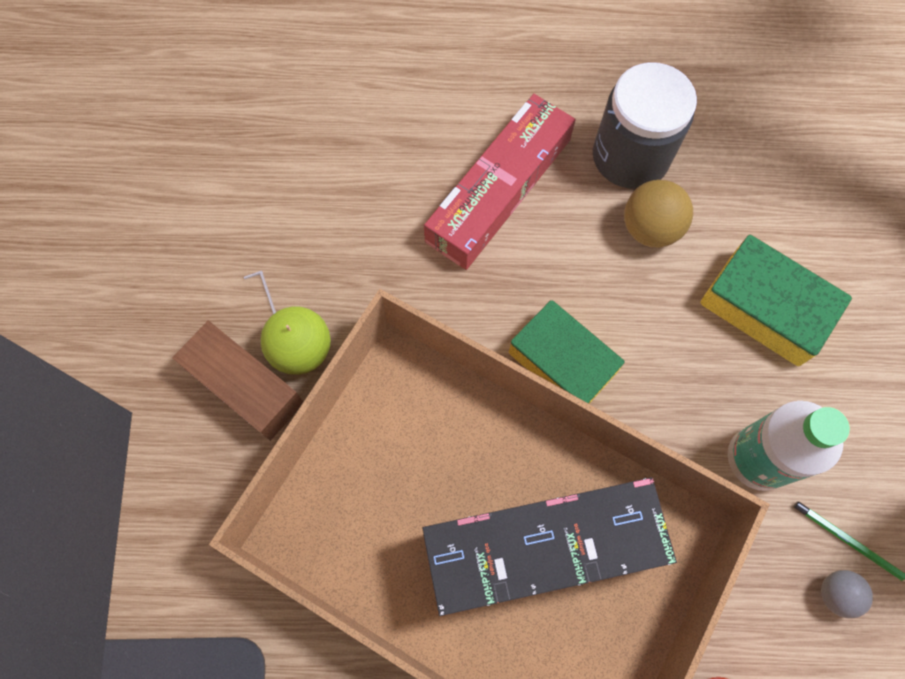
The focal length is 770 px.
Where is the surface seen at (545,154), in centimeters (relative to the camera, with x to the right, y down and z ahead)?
(9.5, -18.8, 77.8)

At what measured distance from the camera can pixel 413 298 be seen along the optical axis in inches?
30.34

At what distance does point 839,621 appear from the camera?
674 mm

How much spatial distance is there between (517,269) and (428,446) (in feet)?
0.669

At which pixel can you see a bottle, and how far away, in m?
(788, 446), 0.614 m

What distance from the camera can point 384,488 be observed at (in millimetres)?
707

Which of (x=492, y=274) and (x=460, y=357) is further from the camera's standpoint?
(x=492, y=274)

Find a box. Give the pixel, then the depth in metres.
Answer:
(498,181), 0.768 metres

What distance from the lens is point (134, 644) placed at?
65.6 cm

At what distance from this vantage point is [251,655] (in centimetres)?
65.4

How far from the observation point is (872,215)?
2.633 feet

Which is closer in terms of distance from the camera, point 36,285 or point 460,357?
point 460,357

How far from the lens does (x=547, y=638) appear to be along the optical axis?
0.666 m

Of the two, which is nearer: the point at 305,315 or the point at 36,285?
the point at 305,315

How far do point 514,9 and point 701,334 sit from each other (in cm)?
43.5

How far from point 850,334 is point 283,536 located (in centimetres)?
58.1

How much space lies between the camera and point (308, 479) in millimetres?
709

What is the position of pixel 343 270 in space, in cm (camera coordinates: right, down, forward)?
(-11.1, -7.0, 78.0)

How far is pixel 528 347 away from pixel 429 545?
0.208 metres
